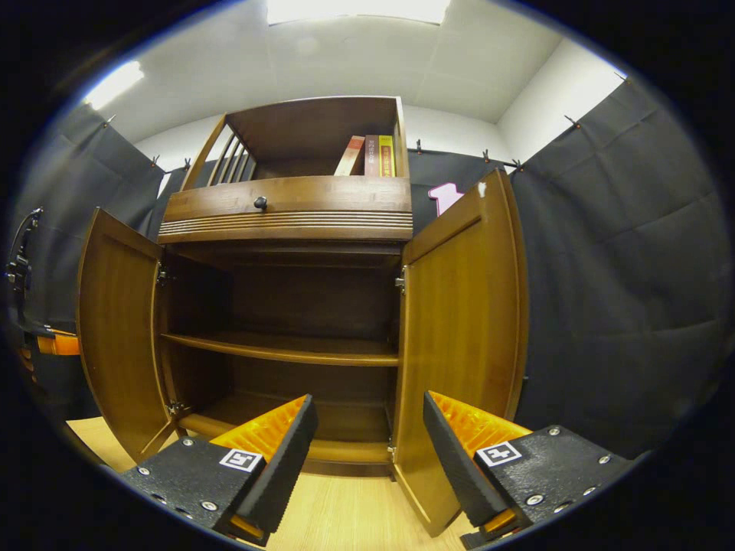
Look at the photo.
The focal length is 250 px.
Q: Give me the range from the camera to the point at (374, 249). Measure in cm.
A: ~46.3 cm
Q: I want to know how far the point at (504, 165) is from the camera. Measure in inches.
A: ~46.5 in
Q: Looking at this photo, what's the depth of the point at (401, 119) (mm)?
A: ~576 mm
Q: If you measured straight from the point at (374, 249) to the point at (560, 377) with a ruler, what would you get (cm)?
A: ~95.4 cm
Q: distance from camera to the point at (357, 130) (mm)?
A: ~759 mm
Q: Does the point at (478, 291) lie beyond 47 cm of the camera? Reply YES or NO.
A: NO
